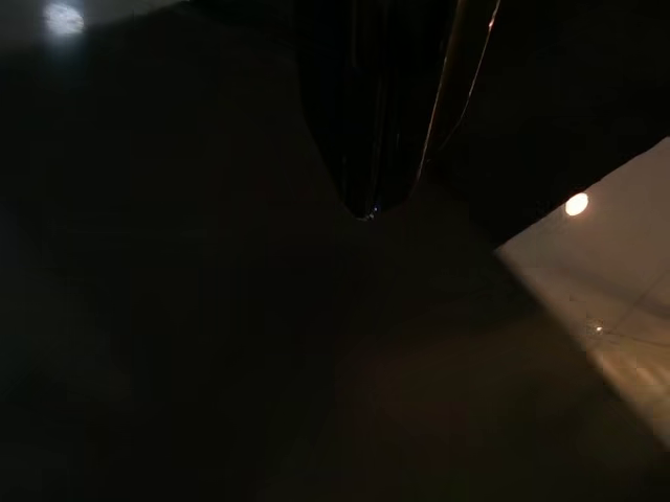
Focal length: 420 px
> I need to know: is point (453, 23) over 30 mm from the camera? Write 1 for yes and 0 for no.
1
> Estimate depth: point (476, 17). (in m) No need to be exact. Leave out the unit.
0.06
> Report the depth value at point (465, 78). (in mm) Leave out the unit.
70
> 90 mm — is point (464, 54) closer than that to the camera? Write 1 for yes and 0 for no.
1
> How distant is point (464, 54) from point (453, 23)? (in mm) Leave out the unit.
5
